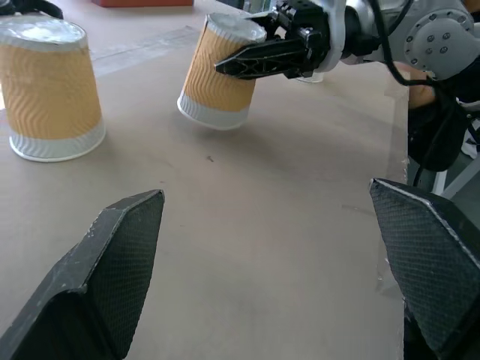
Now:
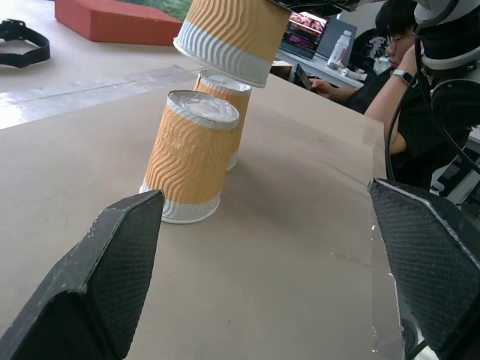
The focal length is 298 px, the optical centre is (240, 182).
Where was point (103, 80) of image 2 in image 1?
[117, 47]
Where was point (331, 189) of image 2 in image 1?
[346, 144]
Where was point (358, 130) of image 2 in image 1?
[380, 83]
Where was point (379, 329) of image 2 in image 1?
[382, 273]
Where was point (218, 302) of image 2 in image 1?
[228, 249]
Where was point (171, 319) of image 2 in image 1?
[185, 262]
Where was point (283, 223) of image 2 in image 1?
[294, 178]
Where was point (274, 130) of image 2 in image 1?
[289, 87]
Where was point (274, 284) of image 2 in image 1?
[281, 233]
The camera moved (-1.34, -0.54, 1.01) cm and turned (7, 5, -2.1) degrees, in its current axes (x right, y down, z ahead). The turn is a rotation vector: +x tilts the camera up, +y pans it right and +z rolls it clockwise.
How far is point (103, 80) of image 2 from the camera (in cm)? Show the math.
Same point in image 1: (117, 47)
Lens distortion: small
With the camera's turn undone = (117, 47) rotated by (-7, -5, 2.1) degrees = (97, 80)
Shift in x = 97 - 103 = -6 px, too small to triangulate
Estimated depth ≈ 40.0 cm
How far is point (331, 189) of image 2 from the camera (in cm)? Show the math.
Same point in image 1: (346, 144)
Lens distortion: small
With the camera's turn undone = (346, 144) rotated by (-7, -5, 2.1) degrees = (317, 184)
Shift in x = 317 - 331 = -14 px
Pixels from centre = 317 - 240 = 77 px
Depth = (focal length * move right - pixels from centre * move ahead) / shift = (298 * (-1.34) - 77 * 1.01) / (-14) = (-399.32 - 77.77) / (-14) = -477.09 / (-14) = 34.1 cm
